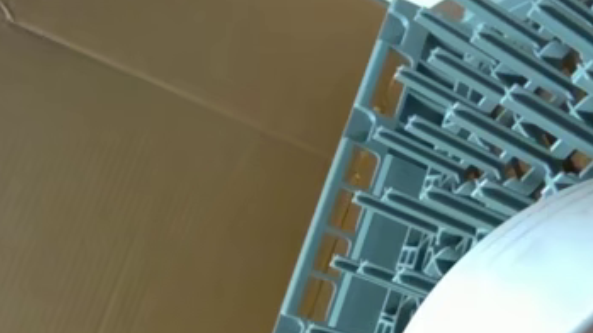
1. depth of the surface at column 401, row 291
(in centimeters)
About 44 centimeters.
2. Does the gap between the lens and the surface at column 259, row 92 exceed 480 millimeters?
Yes.
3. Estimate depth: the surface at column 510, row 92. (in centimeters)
About 28 centimeters.
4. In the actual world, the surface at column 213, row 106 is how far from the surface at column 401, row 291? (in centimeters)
About 33 centimeters.
